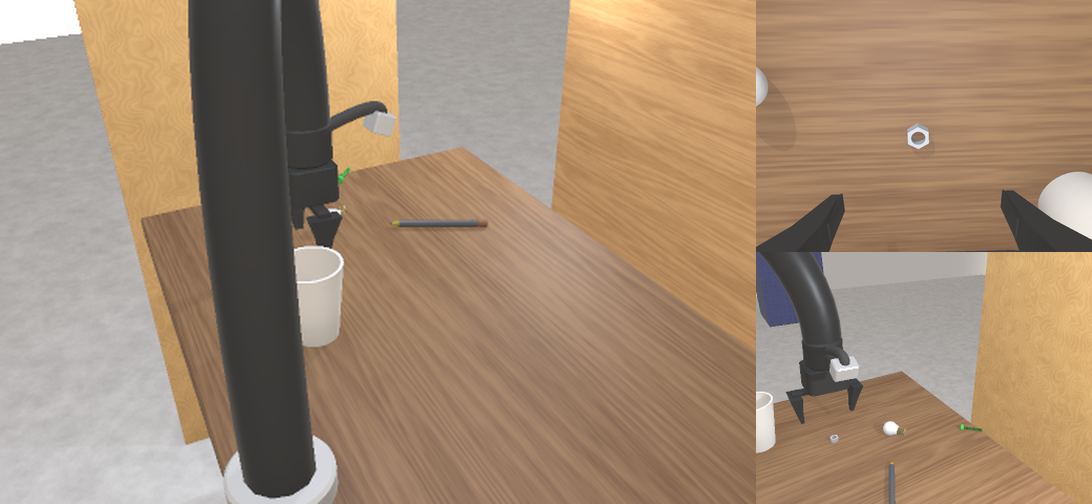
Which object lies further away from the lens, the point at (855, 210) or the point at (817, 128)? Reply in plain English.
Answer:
Looks like the point at (855, 210).
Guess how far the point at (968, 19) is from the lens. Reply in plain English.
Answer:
Looks like 5.7 inches.
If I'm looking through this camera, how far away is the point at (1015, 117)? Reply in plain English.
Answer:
6.7 inches.
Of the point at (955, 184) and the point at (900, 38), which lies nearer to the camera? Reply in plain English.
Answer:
the point at (900, 38)
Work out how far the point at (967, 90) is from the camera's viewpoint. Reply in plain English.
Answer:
Somewhere near 6.3 inches.
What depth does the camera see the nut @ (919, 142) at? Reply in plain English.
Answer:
Somewhere near 6.6 inches.
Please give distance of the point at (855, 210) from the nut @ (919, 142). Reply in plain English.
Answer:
Just about 2.8 inches.
